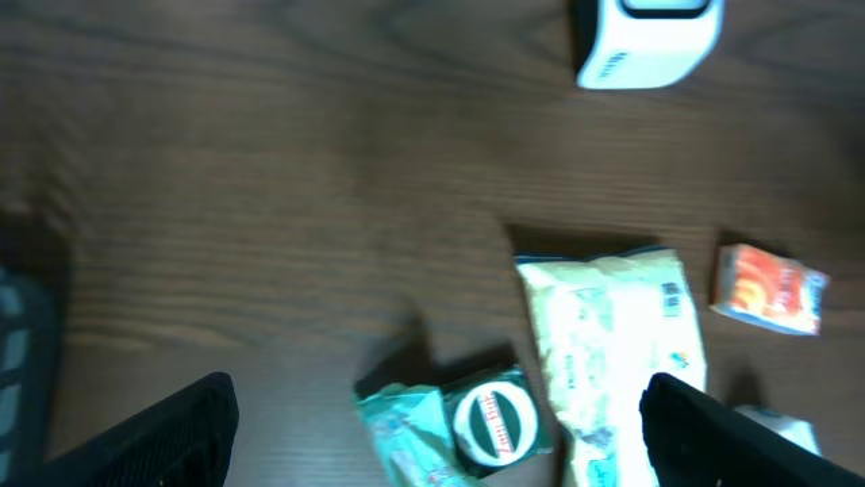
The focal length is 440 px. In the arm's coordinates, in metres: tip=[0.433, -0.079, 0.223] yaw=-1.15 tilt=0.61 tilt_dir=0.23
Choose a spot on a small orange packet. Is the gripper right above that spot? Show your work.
Small orange packet: at (767, 286)
Going straight down, the gripper lands at: (393, 333)
Error right in the picture ~ 0.271 m
Error up in the picture ~ 0.037 m
Picture right, in the arm's axes = (cos(yaw), sin(yaw)) = (cos(-1.15), sin(-1.15)) = (0.408, -0.913)
Picture up, in the arm's axes = (-sin(yaw), cos(yaw)) = (0.913, 0.408)
Move = error right * picture right + error up * picture up = 0.271 * (0.408, -0.913) + 0.037 * (0.913, 0.408) = (0.144, -0.232) m
Target = tip + move = (0.433, -0.079) + (0.144, -0.232) = (0.577, -0.311) m
Length of the move = sqrt(0.144**2 + (-0.232)**2) = 0.273 m
Lined up (within 0.02 m)? 0.273 >= 0.02, so no
